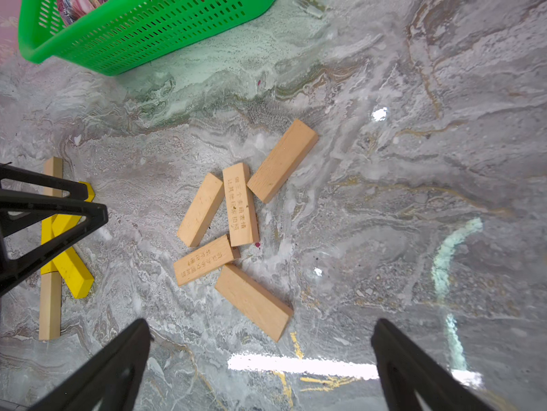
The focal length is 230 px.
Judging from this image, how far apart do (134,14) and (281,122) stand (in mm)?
183

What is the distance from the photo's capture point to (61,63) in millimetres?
423

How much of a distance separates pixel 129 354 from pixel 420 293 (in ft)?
0.605

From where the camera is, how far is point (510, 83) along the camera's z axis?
0.170 metres

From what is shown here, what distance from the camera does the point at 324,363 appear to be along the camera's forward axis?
0.634ft

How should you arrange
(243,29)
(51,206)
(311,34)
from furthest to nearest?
(243,29), (311,34), (51,206)

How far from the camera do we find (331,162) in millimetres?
208

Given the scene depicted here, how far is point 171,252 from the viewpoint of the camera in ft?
0.873

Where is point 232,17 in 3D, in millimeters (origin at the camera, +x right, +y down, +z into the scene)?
(-44, -190, 244)

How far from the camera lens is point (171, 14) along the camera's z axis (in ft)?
0.750

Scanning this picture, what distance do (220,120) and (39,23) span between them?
11.72 inches

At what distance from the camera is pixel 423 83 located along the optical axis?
18.9 centimetres

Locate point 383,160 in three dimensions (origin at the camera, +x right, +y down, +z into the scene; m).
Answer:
(0.089, -0.034, 0.194)

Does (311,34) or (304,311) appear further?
(311,34)

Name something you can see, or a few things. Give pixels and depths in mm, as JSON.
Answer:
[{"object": "tabletop", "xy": [427, 142], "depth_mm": 184}]

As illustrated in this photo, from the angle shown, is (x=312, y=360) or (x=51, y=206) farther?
(x=312, y=360)

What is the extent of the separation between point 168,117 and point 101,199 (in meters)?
0.159

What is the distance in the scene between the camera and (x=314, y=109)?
0.220 meters
